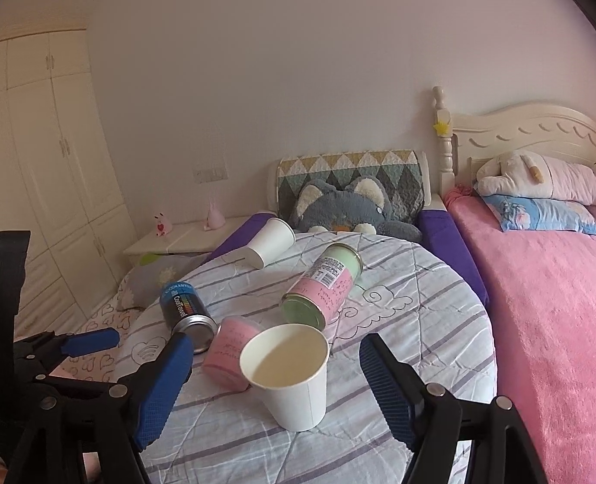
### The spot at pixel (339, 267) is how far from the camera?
~35.6 centimetres

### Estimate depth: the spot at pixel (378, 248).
~49.5 centimetres

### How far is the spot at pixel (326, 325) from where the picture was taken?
~31.4 centimetres

